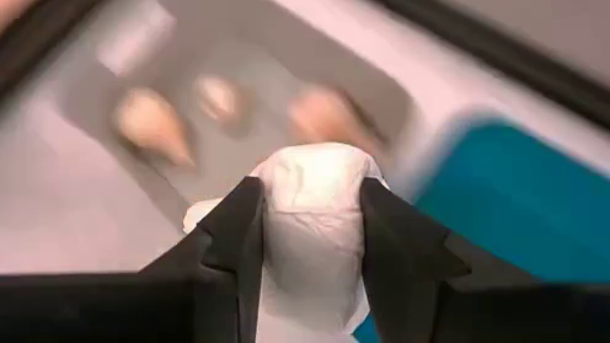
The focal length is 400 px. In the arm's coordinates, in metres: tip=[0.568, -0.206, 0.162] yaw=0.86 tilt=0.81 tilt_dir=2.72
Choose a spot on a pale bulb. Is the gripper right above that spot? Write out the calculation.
Pale bulb: pixel (311, 207)
Where the gripper would land: (314, 192)
Gap right in the picture ≈ 0.003 m
Gap up in the picture ≈ -0.007 m
Picture right, in the arm's axes = (cos(yaw), sin(yaw)) = (cos(0.86), sin(0.86)) = (0.652, 0.758)
Picture up, in the arm's axes = (-sin(yaw), cos(yaw)) = (-0.758, 0.652)
Move = gap right × picture right + gap up × picture up = 0.003 × (0.652, 0.758) + (-0.007) × (-0.758, 0.652) = (0.007, -0.002) m
New position = tip + move = (0.568, -0.206) + (0.007, -0.002) = (0.575, -0.208) m
Length of the move = √(0.007² + (-0.002)²) = 0.007 m
Lined up (within 0.02 m)? 0.007 < 0.02, so yes
